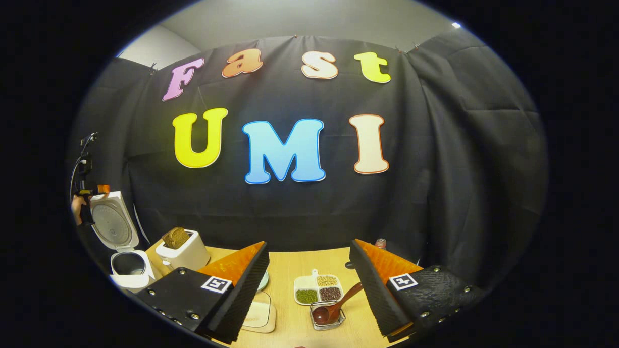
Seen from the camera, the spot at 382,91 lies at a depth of 692 mm.
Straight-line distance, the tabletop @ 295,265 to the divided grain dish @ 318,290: 173 mm.
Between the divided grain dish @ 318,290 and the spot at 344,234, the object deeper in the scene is the spot at 344,234.
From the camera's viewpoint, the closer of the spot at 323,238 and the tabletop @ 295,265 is the tabletop @ 295,265.
